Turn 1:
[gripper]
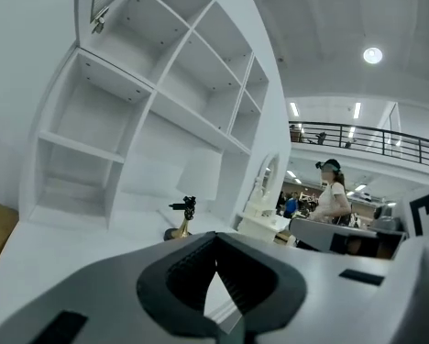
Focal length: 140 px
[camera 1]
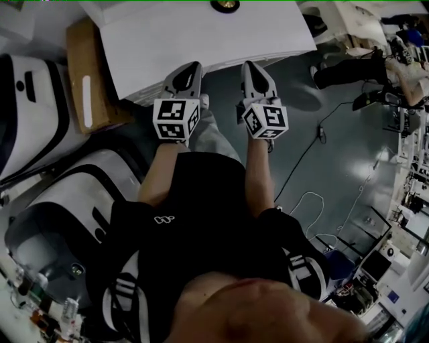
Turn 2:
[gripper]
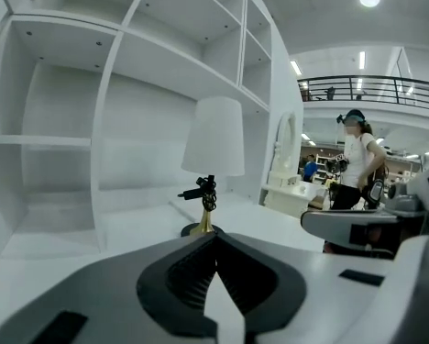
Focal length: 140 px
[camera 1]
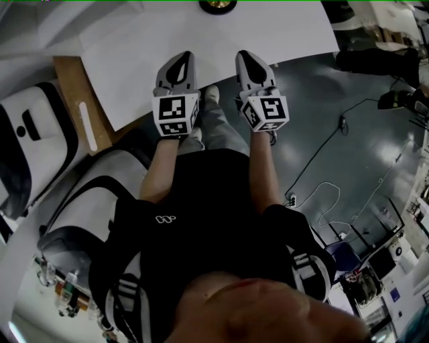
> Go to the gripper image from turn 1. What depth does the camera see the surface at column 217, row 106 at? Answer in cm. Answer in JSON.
{"result_cm": 78.1}
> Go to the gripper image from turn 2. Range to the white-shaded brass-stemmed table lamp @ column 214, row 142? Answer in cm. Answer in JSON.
{"result_cm": 28.3}
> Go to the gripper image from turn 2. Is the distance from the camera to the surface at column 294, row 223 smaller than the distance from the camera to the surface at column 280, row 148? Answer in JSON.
{"result": true}
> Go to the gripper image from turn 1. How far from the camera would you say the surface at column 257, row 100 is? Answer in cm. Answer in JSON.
{"result_cm": 94.6}
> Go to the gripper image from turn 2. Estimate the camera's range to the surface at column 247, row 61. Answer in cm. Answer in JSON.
{"result_cm": 66.1}
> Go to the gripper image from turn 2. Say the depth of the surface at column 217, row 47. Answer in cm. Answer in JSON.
{"result_cm": 51.2}
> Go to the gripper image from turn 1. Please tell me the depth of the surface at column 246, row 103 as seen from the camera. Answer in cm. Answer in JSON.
{"result_cm": 85.1}
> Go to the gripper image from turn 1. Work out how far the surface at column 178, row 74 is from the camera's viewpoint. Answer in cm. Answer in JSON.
{"result_cm": 66.2}
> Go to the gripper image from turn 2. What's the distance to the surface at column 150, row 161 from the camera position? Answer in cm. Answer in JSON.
{"result_cm": 55.3}
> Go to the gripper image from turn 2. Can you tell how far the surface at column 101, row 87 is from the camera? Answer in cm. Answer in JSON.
{"result_cm": 19.9}
